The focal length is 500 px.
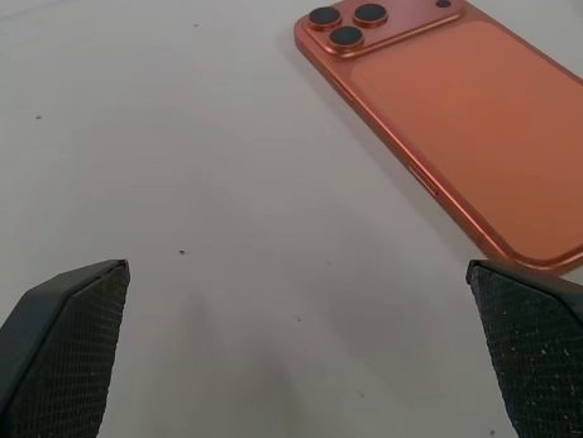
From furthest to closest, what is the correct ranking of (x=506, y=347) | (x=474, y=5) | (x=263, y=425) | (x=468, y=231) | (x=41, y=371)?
(x=474, y=5), (x=468, y=231), (x=263, y=425), (x=506, y=347), (x=41, y=371)

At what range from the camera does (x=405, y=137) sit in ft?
0.594

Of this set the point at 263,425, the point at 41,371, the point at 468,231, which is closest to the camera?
the point at 41,371

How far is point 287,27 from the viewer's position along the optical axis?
0.804ft

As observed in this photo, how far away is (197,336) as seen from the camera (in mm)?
137

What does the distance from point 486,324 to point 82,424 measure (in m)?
0.075

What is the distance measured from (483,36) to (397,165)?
79 mm

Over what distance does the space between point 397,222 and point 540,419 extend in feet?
0.299

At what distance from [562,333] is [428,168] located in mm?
102

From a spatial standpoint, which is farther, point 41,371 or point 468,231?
point 468,231

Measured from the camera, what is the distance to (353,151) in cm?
18.9

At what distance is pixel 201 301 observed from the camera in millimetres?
144

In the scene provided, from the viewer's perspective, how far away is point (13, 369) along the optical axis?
58 millimetres

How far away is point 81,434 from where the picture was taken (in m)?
0.071

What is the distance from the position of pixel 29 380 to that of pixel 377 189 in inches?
5.34

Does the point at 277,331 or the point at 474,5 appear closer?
the point at 277,331

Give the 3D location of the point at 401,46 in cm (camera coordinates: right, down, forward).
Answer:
(4.6, -7.3, 21.7)

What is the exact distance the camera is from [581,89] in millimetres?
191

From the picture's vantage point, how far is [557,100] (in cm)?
18.8

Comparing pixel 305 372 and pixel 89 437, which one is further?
pixel 305 372

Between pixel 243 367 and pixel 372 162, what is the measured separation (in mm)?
90

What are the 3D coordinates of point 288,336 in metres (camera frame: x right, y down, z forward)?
(-0.001, 0.033, 0.138)

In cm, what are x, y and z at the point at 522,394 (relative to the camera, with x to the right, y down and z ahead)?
(3.8, 2.9, 8.5)
